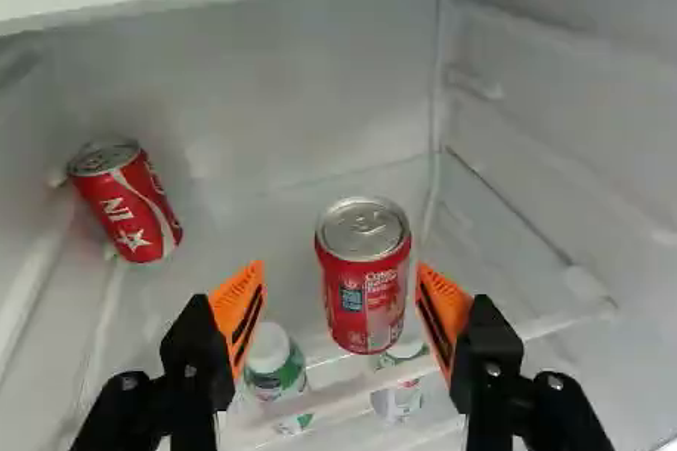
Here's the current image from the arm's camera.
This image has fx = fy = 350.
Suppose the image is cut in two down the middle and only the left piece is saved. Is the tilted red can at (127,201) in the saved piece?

yes

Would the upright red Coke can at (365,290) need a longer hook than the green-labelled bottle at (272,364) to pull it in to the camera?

no

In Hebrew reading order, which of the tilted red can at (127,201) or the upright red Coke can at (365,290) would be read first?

the upright red Coke can

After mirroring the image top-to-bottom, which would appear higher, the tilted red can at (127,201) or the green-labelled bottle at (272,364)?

the green-labelled bottle

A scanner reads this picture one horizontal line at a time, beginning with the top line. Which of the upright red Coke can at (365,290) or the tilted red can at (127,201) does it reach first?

the tilted red can

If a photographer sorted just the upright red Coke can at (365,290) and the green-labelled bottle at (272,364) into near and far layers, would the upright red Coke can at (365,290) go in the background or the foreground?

the foreground

